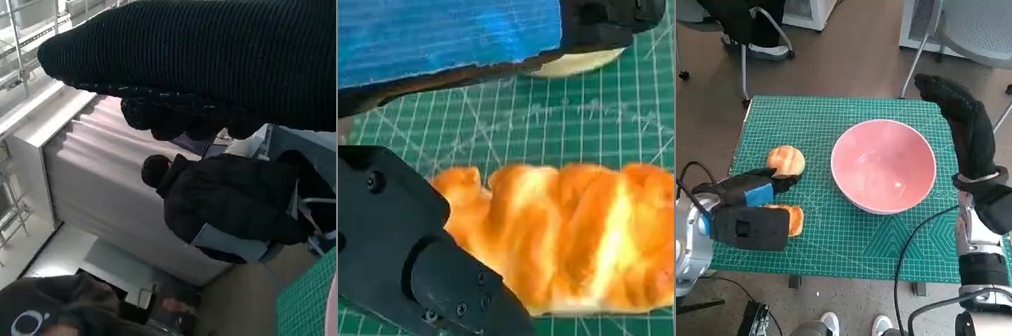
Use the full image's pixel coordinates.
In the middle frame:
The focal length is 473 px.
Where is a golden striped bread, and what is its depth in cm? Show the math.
Location: (577, 236)
Edges: (562, 167), (565, 315)
Apparent span = √((565 - 562)² + (315 - 167)²) = 148 px
True span ≈ 5.5 cm
Depth = focal length × true span / apparent span = 473 × 5.5 / 148 = 17.6 cm
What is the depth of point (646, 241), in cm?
16.5
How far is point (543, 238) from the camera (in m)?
0.169
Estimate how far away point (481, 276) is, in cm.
10.2
